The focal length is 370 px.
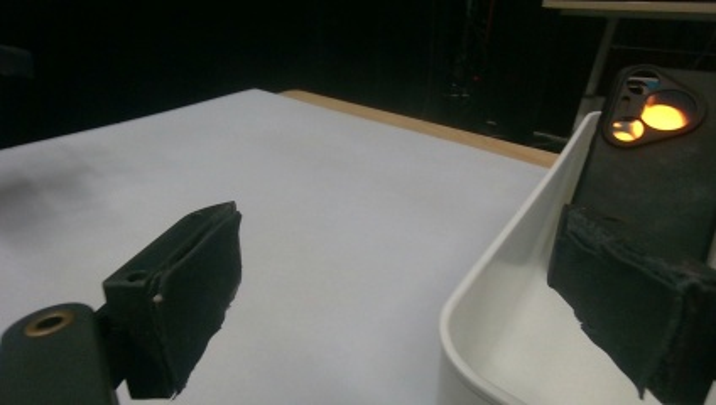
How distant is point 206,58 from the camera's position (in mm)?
1159

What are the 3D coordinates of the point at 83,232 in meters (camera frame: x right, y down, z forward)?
(-0.236, 0.026, 0.314)

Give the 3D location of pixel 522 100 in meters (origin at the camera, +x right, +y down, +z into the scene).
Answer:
(0.761, -0.467, 1.681)

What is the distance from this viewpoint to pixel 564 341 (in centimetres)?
21.2

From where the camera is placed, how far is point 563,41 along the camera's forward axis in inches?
57.97

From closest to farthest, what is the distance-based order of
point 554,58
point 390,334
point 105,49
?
point 390,334 → point 105,49 → point 554,58

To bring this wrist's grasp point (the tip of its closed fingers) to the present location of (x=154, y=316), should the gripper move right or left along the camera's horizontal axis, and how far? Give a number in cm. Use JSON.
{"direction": "left", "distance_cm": 4.3}

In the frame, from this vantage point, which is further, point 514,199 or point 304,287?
point 514,199

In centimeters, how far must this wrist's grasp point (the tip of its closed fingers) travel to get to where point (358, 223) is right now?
20.9

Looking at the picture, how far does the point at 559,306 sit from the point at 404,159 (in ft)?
0.783

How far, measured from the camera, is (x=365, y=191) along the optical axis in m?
0.366

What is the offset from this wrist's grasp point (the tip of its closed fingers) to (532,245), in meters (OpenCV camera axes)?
(0.092, 0.019, 0.098)

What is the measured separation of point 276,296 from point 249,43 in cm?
124.9

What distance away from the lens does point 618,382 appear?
0.190m

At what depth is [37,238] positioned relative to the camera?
0.305m

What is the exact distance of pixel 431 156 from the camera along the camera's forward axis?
437 mm

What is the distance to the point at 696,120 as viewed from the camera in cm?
23.1

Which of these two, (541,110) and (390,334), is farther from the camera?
(541,110)

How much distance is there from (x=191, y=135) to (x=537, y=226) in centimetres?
45.4

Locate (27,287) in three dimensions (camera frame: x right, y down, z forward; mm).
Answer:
(-233, 61, 258)

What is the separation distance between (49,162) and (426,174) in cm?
44.1

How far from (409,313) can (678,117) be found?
0.709 feet

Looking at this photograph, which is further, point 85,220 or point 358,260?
point 85,220

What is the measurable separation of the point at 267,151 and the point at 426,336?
31.5 centimetres

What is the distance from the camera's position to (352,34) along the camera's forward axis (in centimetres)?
155.7

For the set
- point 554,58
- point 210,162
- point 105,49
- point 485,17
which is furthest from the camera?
point 485,17

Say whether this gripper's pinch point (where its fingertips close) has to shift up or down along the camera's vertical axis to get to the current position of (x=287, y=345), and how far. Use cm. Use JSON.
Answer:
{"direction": "down", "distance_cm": 7.8}
